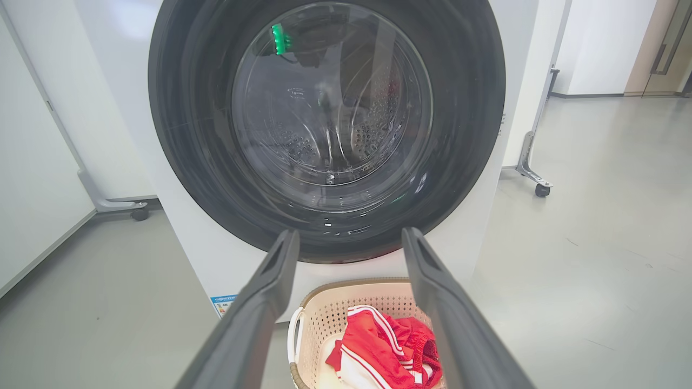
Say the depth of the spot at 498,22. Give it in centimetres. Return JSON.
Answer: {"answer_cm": 34.1}
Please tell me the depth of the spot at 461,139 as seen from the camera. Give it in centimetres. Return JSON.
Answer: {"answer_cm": 38.7}
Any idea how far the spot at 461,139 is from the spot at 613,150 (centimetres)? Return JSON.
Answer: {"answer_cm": 171.3}
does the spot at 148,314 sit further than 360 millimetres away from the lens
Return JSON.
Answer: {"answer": true}
